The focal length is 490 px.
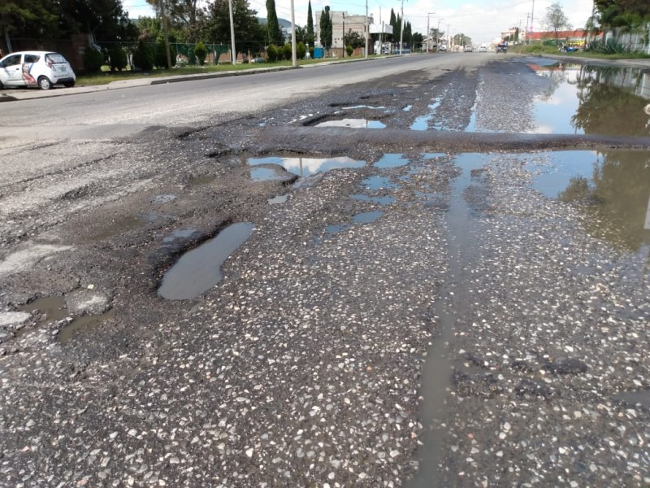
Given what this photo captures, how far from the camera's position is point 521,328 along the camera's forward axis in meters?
3.13

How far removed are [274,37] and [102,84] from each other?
4047 cm

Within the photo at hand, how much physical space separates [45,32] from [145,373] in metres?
33.2

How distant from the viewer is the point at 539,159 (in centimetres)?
768

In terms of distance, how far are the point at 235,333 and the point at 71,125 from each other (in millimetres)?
10187

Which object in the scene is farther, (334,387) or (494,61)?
(494,61)

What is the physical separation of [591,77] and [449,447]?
88.6ft

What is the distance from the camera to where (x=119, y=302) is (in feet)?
11.6

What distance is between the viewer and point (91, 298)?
3.60m

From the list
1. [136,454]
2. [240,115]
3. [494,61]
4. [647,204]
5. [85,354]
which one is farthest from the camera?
[494,61]

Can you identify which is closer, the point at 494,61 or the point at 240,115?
the point at 240,115

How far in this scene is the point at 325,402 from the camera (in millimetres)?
2541

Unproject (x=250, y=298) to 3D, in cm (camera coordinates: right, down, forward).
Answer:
(-54, 40, 354)

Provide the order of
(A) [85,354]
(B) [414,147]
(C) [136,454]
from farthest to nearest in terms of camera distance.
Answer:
(B) [414,147] > (A) [85,354] > (C) [136,454]

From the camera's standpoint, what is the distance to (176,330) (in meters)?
3.19

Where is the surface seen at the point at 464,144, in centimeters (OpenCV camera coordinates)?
(248, -177, 864)

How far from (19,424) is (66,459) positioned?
410 mm

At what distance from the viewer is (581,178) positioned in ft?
21.6

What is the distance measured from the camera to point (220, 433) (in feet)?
7.70

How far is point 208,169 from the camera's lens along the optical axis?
23.4ft

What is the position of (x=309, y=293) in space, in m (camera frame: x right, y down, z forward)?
(-0.11, 0.36, 3.60)

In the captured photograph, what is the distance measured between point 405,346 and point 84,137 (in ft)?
29.3

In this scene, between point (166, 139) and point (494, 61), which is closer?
point (166, 139)
